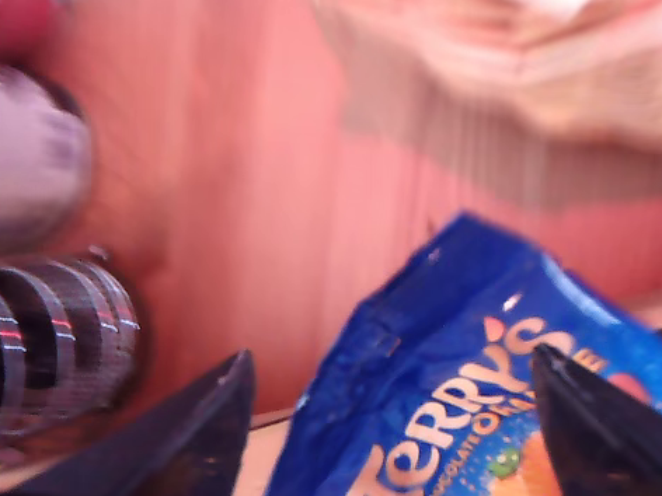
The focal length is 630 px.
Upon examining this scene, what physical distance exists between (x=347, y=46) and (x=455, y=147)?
5.8 cm

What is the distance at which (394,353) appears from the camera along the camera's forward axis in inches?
5.75

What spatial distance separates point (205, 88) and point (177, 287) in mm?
91

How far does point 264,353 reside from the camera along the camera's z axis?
281 mm

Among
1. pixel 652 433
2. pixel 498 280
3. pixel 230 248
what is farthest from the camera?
pixel 230 248

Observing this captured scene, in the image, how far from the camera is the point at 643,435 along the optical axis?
0.295 feet

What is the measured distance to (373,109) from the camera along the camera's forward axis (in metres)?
0.240

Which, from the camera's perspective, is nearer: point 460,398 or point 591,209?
point 460,398

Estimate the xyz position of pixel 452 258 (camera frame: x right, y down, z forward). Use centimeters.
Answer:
(2.7, 0.2, 13.9)

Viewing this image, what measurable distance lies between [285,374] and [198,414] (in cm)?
17.4

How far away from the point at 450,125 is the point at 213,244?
119 millimetres

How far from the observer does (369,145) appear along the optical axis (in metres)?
0.243

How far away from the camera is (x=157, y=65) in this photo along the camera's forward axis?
0.285 m

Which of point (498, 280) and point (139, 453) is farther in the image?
point (498, 280)

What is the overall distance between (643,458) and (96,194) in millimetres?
282

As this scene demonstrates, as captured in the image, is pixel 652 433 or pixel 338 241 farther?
pixel 338 241

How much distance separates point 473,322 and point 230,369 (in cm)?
5.6

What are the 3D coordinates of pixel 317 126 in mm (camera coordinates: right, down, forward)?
(-5, -48, 252)

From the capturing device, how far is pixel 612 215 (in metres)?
0.206

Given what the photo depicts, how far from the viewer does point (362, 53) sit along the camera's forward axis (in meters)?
0.239

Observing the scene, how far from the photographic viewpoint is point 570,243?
21.3 centimetres

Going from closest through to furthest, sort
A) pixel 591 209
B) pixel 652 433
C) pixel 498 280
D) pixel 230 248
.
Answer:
pixel 652 433 → pixel 498 280 → pixel 591 209 → pixel 230 248

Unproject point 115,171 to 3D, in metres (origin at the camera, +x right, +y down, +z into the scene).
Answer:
(-0.101, -0.036, 0.305)
